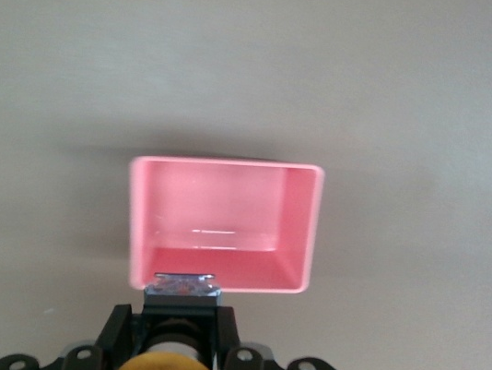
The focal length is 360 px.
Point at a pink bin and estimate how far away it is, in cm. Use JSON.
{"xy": [235, 220], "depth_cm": 35.1}
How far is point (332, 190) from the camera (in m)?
0.351
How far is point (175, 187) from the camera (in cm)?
34.0
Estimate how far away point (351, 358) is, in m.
0.397
